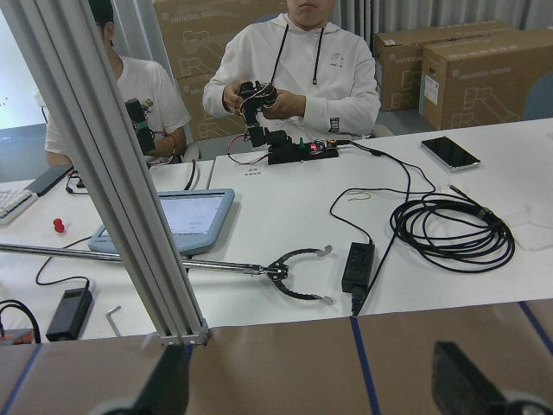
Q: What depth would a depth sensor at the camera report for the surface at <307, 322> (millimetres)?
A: 583mm.
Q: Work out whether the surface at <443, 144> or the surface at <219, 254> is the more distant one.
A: The surface at <443, 144>.
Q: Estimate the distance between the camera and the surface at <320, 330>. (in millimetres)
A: 570mm.
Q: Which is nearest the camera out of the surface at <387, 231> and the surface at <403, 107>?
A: The surface at <387, 231>.
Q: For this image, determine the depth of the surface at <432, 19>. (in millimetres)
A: 2958mm.
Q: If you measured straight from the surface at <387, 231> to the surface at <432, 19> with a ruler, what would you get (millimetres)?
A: 2722mm.
